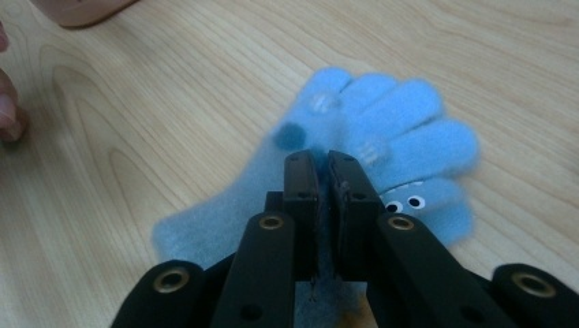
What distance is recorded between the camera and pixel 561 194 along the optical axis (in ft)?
0.38

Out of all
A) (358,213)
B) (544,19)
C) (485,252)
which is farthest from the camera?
(544,19)

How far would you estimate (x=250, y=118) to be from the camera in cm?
15.2

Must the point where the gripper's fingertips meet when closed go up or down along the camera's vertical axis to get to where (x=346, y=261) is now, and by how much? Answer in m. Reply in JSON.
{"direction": "down", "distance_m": 0.019}

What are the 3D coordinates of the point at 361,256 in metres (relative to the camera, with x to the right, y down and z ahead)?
(0.018, 0.024, 0.076)

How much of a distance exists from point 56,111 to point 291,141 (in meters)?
0.15

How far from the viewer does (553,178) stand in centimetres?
12.0

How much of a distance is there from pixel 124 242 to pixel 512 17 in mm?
232

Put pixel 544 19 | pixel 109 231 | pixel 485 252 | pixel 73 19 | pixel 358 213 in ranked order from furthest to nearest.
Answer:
pixel 73 19 > pixel 544 19 > pixel 109 231 > pixel 485 252 > pixel 358 213

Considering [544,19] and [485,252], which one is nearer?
[485,252]

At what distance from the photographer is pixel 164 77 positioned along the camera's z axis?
0.572 feet

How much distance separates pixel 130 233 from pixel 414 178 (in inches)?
4.65

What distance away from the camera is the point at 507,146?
12.9cm

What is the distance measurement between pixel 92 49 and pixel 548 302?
0.25m

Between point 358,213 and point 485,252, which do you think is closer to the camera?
point 358,213

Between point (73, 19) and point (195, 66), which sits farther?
point (73, 19)

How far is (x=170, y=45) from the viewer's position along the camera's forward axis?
187mm

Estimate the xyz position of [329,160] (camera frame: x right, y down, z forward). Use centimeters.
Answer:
(1.3, -0.1, 9.5)

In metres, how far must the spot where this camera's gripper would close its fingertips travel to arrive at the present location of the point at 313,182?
0.03

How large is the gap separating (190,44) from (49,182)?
0.358ft

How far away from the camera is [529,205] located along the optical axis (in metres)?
0.12

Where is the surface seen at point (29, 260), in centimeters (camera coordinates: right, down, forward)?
(-11.4, 4.2, 12.9)

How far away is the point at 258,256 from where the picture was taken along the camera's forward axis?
0.06m

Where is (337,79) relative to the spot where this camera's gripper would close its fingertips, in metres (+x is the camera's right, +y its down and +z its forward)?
(0.013, -0.043, 0.018)

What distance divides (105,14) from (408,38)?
0.20 metres

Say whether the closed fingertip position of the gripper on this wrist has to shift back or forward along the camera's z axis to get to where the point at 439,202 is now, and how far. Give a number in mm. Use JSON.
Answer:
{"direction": "back", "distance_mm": 21}

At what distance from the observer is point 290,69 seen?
166 mm
